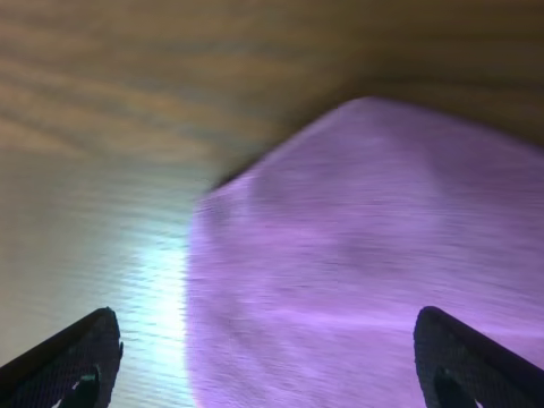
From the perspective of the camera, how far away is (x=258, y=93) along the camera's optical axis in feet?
0.509

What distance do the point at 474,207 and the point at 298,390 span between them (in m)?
0.117

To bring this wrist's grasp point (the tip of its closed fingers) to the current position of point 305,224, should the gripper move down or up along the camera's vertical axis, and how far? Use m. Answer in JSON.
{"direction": "up", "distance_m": 0.025}

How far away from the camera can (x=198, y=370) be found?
0.605ft

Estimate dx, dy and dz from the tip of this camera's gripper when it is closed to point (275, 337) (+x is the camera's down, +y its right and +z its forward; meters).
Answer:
(0.029, 0.005, 0.080)

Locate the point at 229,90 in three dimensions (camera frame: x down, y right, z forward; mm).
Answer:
(-49, -18, 156)

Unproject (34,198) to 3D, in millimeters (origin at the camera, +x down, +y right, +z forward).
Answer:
(-3, -119, 179)

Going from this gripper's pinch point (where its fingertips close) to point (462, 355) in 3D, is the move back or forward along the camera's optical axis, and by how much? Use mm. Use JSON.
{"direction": "back", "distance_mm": 24}

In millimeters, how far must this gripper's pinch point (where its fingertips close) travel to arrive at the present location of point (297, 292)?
76

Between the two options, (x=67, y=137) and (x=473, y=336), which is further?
(x=67, y=137)

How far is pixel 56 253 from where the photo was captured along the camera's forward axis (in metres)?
0.184

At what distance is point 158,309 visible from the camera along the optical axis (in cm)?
18.2

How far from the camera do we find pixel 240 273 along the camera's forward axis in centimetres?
17.1

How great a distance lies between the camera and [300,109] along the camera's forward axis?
154mm

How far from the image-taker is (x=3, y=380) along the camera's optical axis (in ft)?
0.202

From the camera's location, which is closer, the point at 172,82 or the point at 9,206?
the point at 172,82

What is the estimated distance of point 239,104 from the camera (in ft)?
0.515

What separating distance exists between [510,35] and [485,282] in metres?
0.099

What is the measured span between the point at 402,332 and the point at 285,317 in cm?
5.3

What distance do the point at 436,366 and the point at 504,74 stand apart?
0.117 m

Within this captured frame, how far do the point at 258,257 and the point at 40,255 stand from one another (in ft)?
0.377

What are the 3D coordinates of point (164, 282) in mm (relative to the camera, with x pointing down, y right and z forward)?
(39, -53, 179)

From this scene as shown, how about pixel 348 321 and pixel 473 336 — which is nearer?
pixel 473 336

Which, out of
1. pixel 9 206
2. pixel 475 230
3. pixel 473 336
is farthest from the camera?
pixel 9 206

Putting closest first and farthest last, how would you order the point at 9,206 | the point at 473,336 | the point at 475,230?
the point at 473,336 < the point at 475,230 < the point at 9,206

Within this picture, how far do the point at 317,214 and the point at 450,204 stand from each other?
5.5cm

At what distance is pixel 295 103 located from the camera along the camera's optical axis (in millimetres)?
154
